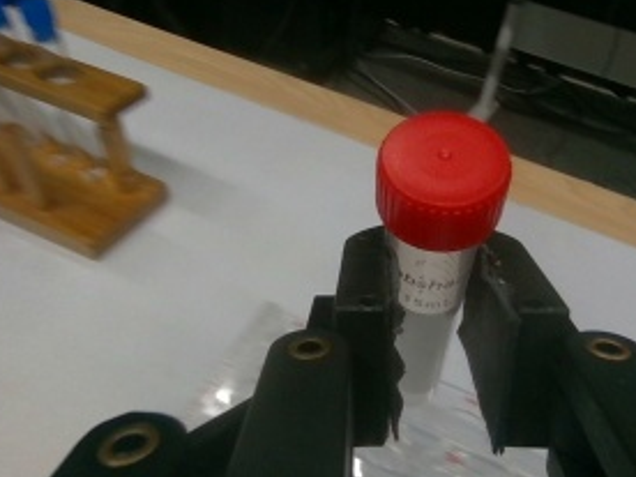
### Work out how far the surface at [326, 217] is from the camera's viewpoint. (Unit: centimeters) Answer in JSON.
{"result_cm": 35}

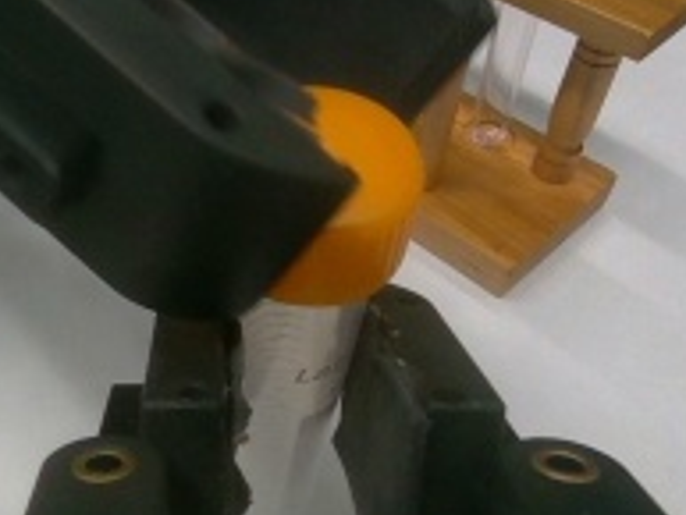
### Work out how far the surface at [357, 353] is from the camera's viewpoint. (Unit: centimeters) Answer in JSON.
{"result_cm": 9}

